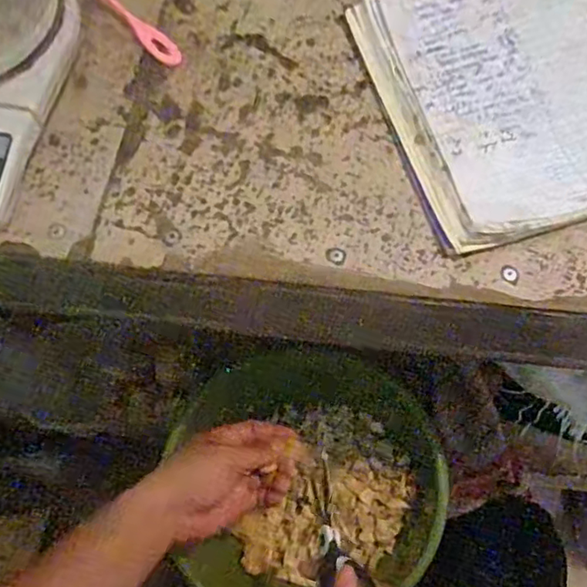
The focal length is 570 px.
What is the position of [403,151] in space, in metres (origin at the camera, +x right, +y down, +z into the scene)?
(0.073, -0.089, 0.382)

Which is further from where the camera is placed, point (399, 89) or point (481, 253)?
point (399, 89)

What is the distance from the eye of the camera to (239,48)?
43.9 centimetres

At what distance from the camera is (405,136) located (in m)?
0.385

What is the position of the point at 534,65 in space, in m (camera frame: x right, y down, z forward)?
(0.161, -0.147, 0.389)

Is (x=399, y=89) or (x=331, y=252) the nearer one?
(x=331, y=252)

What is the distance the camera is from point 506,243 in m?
0.337

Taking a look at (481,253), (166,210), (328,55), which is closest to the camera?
(481,253)

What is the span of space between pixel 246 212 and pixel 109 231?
0.085 meters

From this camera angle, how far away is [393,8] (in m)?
0.417

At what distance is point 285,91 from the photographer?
16.38 inches

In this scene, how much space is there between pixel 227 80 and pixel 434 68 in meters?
0.141

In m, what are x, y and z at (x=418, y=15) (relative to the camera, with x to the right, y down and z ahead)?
(0.088, -0.184, 0.415)

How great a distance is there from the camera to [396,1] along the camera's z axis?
41.9 centimetres

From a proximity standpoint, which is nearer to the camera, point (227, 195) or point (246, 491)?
point (227, 195)

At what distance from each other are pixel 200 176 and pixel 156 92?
80mm

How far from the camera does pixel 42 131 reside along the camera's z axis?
0.412 metres

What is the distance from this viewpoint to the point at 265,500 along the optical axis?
48.3 centimetres

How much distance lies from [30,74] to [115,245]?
132 millimetres

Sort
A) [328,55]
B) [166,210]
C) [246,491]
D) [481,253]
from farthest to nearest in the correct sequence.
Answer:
[246,491] → [328,55] → [166,210] → [481,253]

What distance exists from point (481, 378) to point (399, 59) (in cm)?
39.0

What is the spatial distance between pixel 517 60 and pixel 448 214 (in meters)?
0.126

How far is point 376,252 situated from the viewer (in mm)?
351
